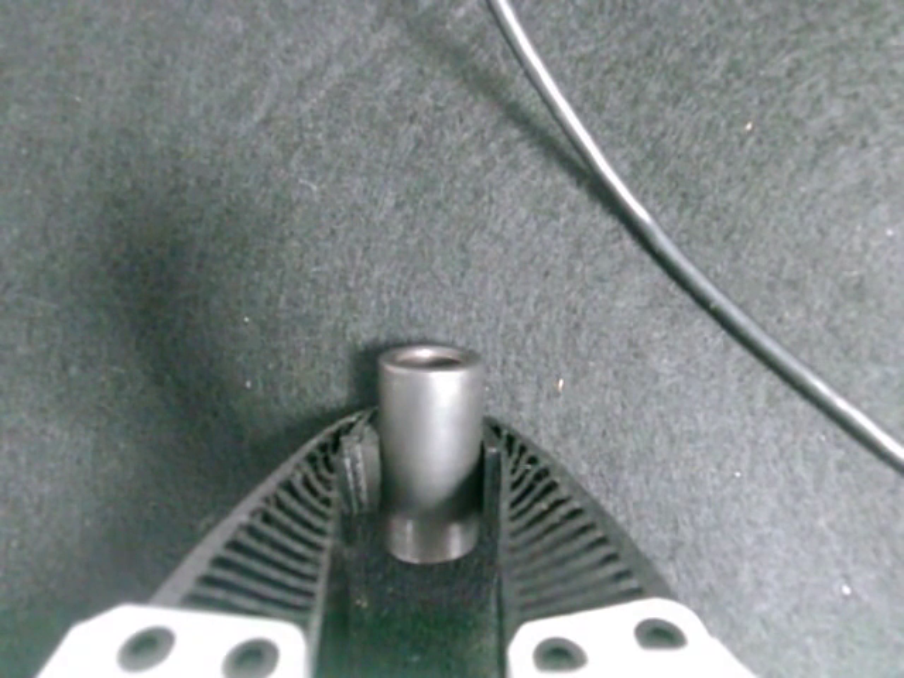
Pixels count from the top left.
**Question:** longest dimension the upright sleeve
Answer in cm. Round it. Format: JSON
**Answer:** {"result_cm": 4}

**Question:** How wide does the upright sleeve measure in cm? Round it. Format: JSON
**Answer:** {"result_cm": 2}

